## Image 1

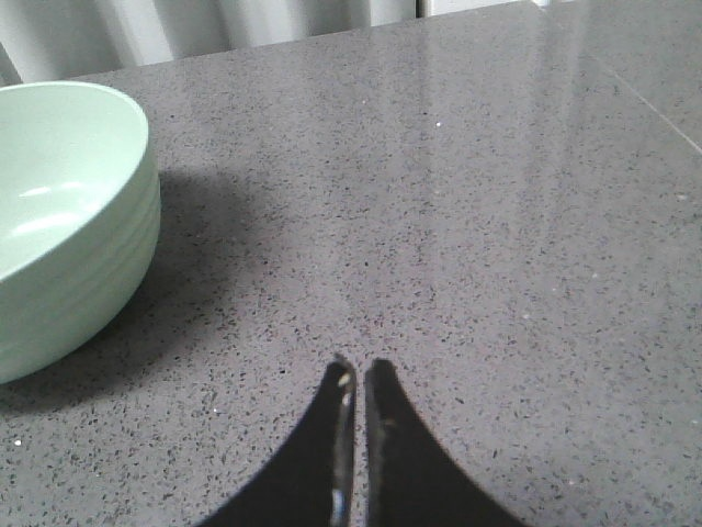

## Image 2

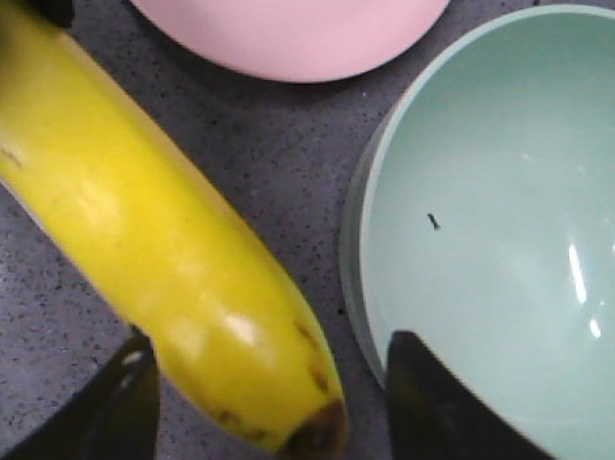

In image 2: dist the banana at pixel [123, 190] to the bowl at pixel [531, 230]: 0.258 meters
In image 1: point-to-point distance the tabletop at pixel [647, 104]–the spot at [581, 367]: 0.259 meters
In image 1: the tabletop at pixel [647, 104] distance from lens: 0.417 meters
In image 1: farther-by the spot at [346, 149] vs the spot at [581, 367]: 0.160 meters
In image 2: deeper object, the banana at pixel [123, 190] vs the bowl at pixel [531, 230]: the bowl
